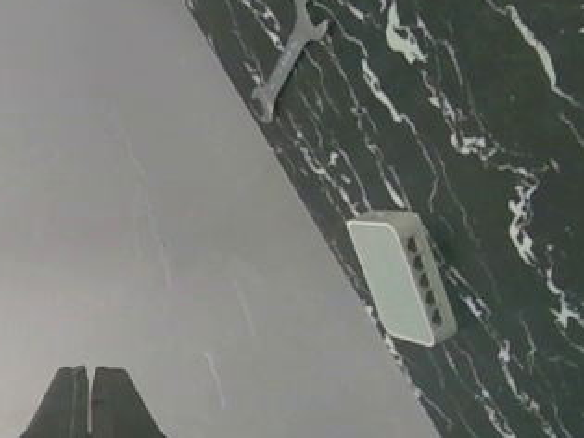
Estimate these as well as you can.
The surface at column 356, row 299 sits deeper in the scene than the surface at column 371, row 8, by 232 mm.
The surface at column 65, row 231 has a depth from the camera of 784 mm.
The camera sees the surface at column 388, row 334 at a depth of 754 mm.
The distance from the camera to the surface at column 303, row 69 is 686 mm.
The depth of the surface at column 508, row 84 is 495 mm.
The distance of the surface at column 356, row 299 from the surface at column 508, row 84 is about 350 mm.
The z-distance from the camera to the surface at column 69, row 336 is 751 mm.
